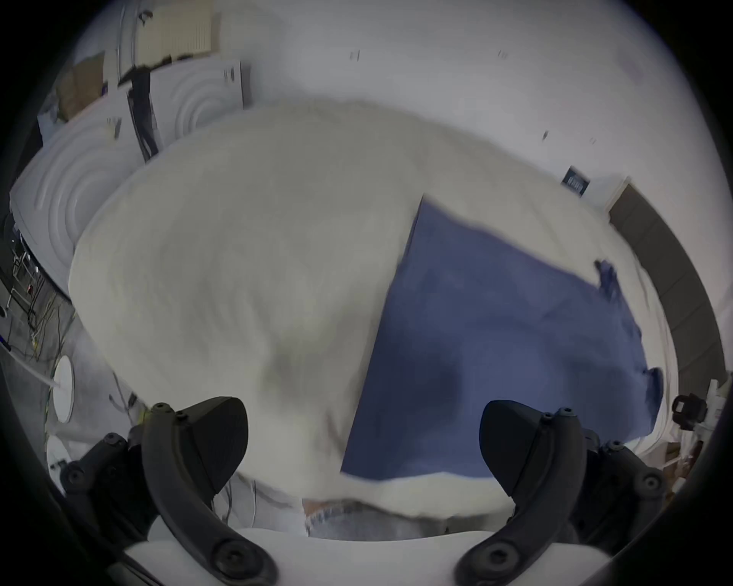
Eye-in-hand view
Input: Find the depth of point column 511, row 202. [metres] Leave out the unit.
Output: 0.380
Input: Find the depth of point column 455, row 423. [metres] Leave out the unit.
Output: 0.158
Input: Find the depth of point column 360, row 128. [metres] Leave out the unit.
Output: 0.481
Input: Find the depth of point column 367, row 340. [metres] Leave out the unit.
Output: 0.190
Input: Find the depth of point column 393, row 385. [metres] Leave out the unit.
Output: 0.172
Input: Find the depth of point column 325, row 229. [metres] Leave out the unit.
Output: 0.251
